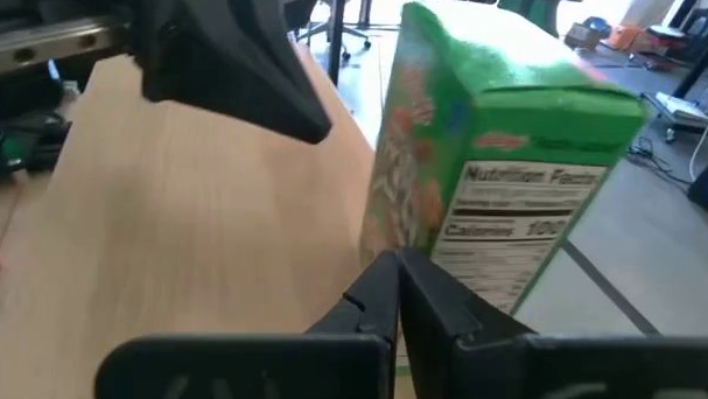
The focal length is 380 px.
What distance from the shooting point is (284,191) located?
23.1cm

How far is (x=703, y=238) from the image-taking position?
1.839 metres

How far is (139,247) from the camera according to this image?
7.38 inches

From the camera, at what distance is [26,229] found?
37.0cm

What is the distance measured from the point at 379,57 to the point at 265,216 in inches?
124.95

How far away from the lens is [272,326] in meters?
0.164

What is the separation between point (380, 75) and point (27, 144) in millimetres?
2673

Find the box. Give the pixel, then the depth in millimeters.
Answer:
[485, 161], 83 millimeters

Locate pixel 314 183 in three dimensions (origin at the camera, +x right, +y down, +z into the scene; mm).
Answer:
(-25, -10, 240)

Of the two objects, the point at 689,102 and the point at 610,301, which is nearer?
the point at 610,301

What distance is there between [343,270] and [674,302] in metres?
1.897

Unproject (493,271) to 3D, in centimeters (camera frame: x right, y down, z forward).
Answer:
(4.1, 2.1, 10.9)

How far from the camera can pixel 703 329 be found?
1413mm

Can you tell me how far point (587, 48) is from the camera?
3.776 m

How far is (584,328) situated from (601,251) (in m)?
0.492

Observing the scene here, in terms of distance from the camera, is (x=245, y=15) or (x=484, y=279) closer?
(x=484, y=279)

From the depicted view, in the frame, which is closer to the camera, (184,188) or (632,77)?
(184,188)

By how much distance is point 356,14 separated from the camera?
3.164m
